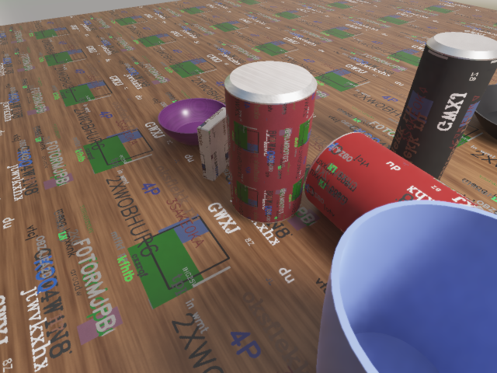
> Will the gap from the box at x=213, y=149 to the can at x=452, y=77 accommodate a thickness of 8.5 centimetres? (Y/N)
Y
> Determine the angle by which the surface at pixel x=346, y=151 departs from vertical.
68 deg
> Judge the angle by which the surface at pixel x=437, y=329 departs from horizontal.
84 deg
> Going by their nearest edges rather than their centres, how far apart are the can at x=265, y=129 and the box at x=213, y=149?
2.6 centimetres
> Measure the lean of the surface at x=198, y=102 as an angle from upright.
17 deg
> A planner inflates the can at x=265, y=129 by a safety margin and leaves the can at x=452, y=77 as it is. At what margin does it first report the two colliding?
9.4 centimetres
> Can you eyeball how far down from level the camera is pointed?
42 deg
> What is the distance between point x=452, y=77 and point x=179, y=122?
29.2 centimetres
